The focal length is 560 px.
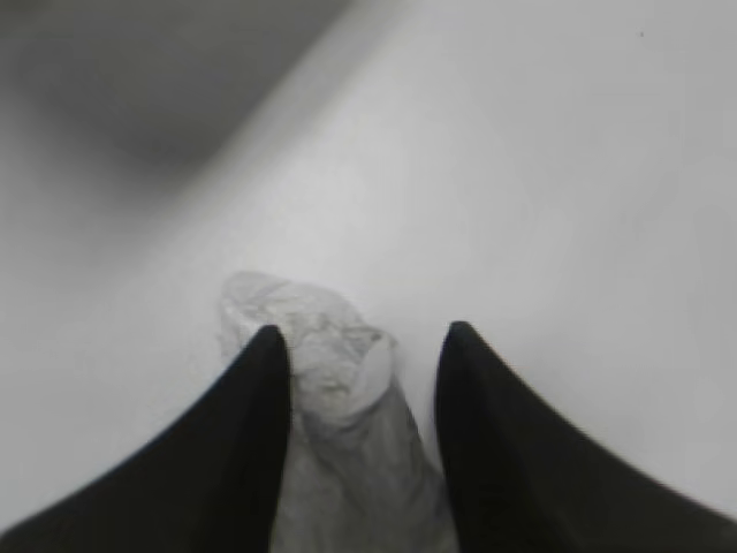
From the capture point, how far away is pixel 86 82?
150 millimetres

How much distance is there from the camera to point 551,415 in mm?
84

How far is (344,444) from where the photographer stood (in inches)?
5.13

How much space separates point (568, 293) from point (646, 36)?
6.9 cm

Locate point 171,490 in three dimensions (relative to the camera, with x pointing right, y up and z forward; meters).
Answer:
(-0.023, -0.027, 0.066)

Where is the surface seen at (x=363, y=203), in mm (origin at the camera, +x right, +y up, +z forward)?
(-2, 13, 141)

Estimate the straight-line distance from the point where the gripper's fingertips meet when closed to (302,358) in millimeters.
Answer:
19

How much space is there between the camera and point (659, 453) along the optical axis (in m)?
0.131

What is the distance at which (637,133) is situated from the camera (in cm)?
14.1

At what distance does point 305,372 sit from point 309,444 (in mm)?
16

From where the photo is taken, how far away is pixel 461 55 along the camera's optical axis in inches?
5.72

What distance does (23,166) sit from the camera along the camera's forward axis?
14.7cm

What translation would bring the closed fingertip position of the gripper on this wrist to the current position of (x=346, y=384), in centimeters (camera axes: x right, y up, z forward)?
(-0.5, -0.5, 1.1)

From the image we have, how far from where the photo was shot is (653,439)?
131 millimetres

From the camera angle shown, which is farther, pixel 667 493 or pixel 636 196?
pixel 636 196

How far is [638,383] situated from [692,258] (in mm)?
33

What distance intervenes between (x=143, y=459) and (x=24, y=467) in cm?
8.5

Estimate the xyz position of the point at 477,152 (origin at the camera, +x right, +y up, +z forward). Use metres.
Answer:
(0.027, 0.026, 0.141)

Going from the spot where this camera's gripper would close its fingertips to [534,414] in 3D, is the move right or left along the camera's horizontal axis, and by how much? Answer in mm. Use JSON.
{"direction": "right", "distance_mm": 26}

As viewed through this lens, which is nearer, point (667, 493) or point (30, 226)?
point (667, 493)

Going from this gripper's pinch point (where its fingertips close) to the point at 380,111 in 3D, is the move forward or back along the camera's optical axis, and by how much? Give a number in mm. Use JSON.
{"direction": "forward", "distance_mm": 23}

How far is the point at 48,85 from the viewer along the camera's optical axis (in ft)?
0.493

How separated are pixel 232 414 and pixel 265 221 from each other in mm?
65

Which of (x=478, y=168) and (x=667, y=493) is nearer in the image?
(x=667, y=493)
